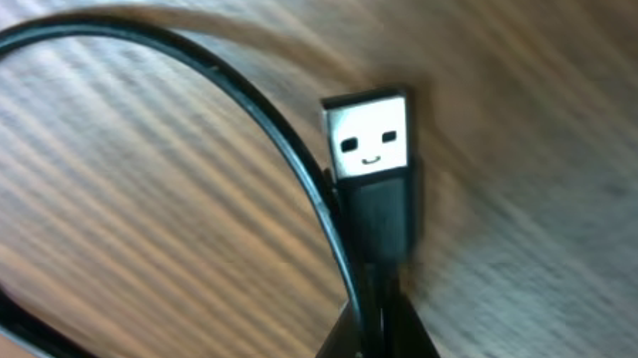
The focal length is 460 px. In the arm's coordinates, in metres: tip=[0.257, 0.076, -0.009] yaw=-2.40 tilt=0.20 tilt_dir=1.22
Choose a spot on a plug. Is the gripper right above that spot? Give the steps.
Plug: at (365, 117)
Where the gripper would land: (385, 296)
Offset right in the image ≈ -0.002 m
Offset up in the image ≈ 0.047 m
Image right, in the arm's axes = (cos(yaw), sin(yaw)) = (cos(-2.40), sin(-2.40)) = (-0.737, -0.675)
Image up, in the arm's axes = (-sin(yaw), cos(yaw)) = (0.675, -0.737)
Move = offset right · image right + offset up · image up = -0.002 · (-0.737, -0.675) + 0.047 · (0.675, -0.737) = (0.033, -0.033) m
Goal = tip + move = (0.257, 0.076) + (0.033, -0.033) = (0.290, 0.043) m
Length of the move = √(0.033² + (-0.033)²) = 0.047 m
Lined up (within 0.02 m)? 0.047 ≥ 0.02, so no
